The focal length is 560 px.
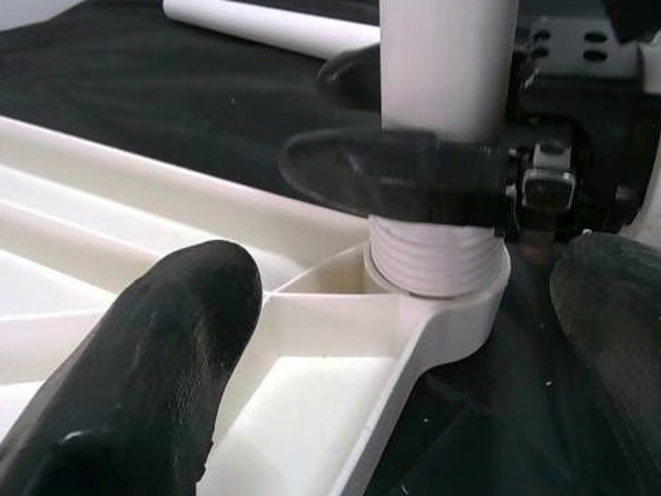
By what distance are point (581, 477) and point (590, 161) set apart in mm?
100

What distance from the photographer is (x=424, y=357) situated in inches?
7.13

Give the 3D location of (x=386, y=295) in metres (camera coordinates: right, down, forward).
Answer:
(0.018, 0.015, 0.173)

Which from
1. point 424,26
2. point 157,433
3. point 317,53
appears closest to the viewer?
point 157,433

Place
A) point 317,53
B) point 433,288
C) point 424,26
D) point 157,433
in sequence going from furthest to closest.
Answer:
1. point 317,53
2. point 433,288
3. point 424,26
4. point 157,433

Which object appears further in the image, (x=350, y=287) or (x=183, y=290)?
(x=350, y=287)

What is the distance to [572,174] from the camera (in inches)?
5.26

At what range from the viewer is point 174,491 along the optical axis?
6.6 centimetres

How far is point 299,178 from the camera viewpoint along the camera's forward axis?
0.530 feet

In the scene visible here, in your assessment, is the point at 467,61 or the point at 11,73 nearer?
the point at 467,61

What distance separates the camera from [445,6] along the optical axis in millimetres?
129

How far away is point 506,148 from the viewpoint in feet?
0.455

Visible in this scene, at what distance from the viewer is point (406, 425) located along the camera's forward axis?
183 millimetres

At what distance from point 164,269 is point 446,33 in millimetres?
91

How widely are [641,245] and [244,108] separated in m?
0.296

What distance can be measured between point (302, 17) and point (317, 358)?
28.7 centimetres

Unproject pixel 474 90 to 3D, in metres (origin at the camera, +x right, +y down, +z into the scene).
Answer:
(0.037, -0.040, 0.139)

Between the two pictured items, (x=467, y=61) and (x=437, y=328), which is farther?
(x=437, y=328)

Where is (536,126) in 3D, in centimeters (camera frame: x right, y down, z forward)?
(5.4, -3.2, 14.2)

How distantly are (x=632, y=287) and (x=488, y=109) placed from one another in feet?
0.260

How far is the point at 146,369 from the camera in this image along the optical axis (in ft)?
0.208

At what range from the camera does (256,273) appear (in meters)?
0.101

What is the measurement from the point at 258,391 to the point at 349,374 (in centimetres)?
2.8
